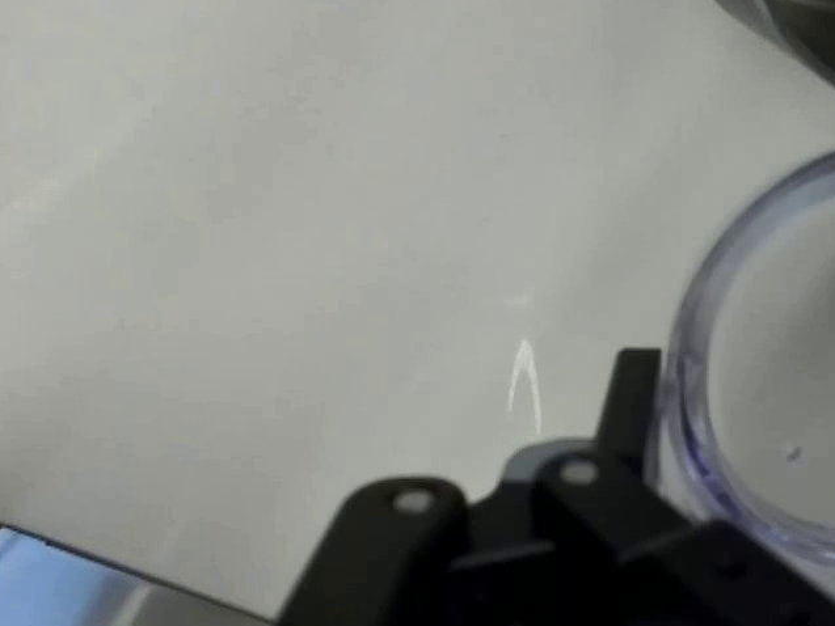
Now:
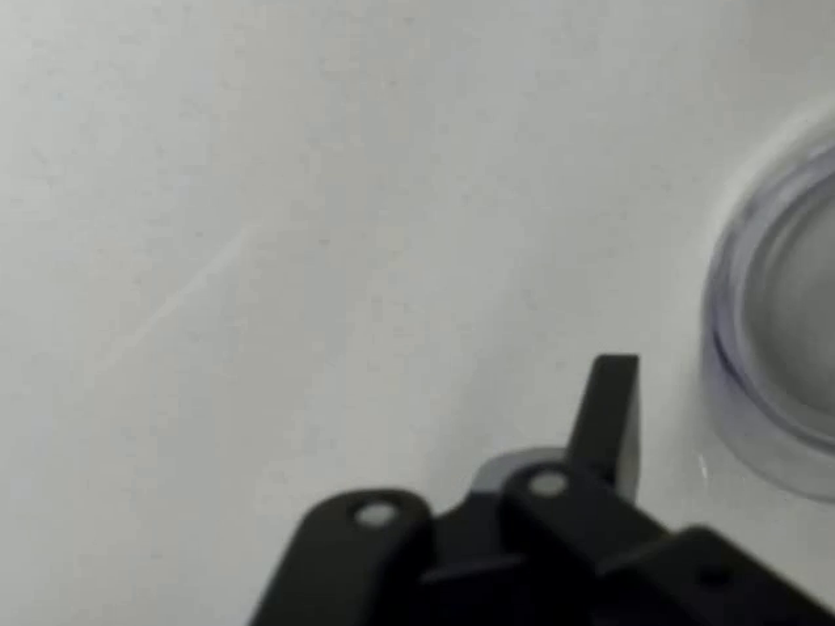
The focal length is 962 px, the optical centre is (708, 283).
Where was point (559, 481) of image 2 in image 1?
on the gripper
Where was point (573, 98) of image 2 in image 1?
[493, 28]
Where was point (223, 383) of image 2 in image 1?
[203, 198]
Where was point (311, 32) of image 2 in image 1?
out of view
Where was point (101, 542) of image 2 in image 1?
[79, 314]
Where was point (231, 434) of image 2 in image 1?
[201, 239]
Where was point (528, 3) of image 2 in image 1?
out of view
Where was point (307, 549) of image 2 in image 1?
on the gripper
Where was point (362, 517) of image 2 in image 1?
on the gripper
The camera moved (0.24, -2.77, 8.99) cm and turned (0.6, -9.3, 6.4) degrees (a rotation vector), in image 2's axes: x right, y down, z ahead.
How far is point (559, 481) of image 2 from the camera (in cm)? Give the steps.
In image 1: it moves with the camera, so can't triangulate
Depth ≈ 11.6 cm
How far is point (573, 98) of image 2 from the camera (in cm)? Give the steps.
In image 1: (493, 28)
Lens distortion: small
With the camera's turn undone = (493, 28) rotated by (-0.6, 9.3, -6.4) degrees = (627, 61)
Shift in x = 627 - 573 = 54 px
Pixels from centre = 627 - 708 = -81 px
Depth = (focal length * move right - pixels from centre * move ahead) / shift = (962 * 0.24 - (-81) * 8.99) / 54 = (230.88 - (-728.19)) / 54 = 959.07 / 54 = 17.8 cm
